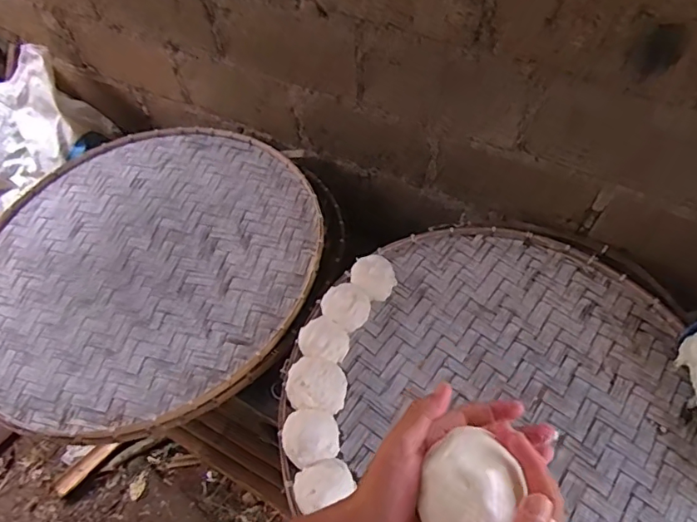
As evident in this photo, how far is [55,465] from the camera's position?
135.3 centimetres

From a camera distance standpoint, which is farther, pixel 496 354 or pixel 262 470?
pixel 262 470

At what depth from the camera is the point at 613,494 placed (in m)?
0.752

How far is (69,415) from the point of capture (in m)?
0.821

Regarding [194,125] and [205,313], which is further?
[194,125]

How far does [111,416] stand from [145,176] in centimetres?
54.8

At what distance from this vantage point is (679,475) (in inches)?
30.02

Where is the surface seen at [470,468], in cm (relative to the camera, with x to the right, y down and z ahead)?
(8.4, 14.3, 35.7)

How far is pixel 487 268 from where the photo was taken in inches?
38.44

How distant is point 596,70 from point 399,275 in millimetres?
449

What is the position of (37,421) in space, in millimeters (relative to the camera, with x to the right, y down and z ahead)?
(-494, 255, 823)

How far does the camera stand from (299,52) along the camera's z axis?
99.0cm

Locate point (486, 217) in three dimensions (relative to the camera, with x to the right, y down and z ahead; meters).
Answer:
(0.287, -0.090, 1.091)

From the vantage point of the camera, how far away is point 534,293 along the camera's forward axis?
94.9 centimetres

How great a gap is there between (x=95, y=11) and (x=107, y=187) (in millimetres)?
389

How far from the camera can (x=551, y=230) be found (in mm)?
1025

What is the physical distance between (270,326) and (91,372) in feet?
1.003

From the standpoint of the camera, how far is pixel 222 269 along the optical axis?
0.973 meters

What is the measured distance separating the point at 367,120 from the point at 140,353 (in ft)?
1.996

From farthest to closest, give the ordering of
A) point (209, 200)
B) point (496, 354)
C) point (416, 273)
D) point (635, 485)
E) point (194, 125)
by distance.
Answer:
point (194, 125)
point (209, 200)
point (416, 273)
point (496, 354)
point (635, 485)

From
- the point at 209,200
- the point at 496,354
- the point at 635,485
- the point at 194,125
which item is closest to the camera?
the point at 635,485

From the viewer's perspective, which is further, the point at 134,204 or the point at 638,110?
the point at 134,204

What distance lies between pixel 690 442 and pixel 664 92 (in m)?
0.519
